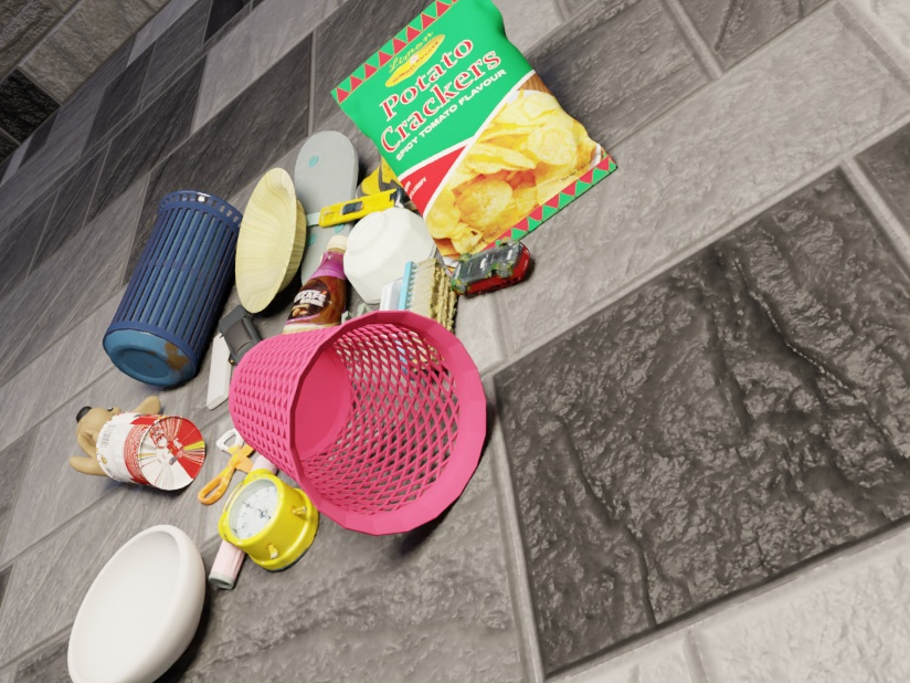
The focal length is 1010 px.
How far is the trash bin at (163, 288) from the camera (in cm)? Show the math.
Edge pixels: (215, 196), (139, 381)
Actual size across the view ≈ 27.4 cm
Apparent size = √((215 - 139)² + (381 - 196)²) = 200 px
Distance = focal length · actual size / apparent size = 1010 · 27.4 / 200 = 138.4 cm
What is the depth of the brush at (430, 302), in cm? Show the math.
Edge pixels: (429, 258), (429, 370)
Actual size across the view ≈ 11.1 cm
Apparent size = 370 - 258 = 112 px
Distance = focal length · actual size / apparent size = 1010 · 11.1 / 112 = 100.1 cm
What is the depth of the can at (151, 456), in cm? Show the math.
Edge pixels: (96, 451), (206, 451)
Actual size across the view ≈ 13.1 cm
Apparent size = 206 - 96 = 110 px
Distance = focal length · actual size / apparent size = 1010 · 13.1 / 110 = 120.3 cm
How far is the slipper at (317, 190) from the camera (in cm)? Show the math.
Edge pixels: (309, 137), (309, 278)
Actual size across the view ≈ 18.2 cm
Apparent size = 278 - 137 = 141 px
Distance = focal length · actual size / apparent size = 1010 · 18.2 / 141 = 130.4 cm
